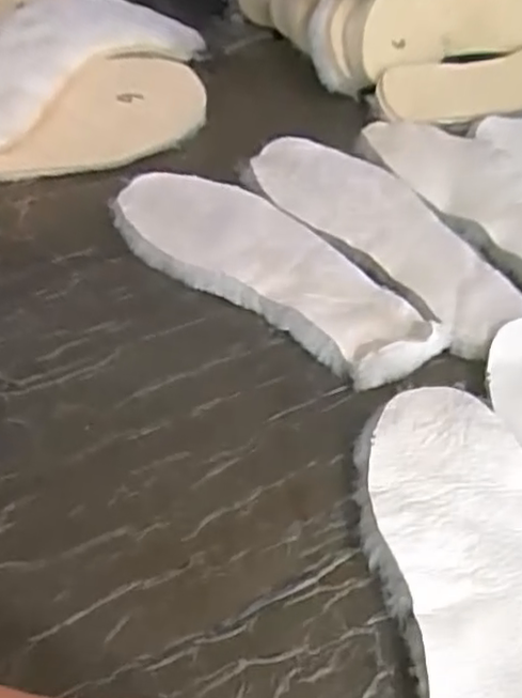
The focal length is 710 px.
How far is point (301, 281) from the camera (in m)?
0.494
